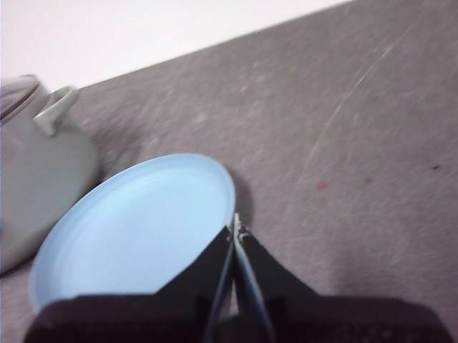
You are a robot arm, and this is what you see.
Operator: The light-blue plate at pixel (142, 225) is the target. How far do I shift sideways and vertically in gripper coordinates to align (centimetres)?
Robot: 9.1 centimetres to the left, 9.4 centimetres down
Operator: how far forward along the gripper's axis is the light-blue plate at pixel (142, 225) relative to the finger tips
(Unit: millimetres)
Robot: 164 millimetres
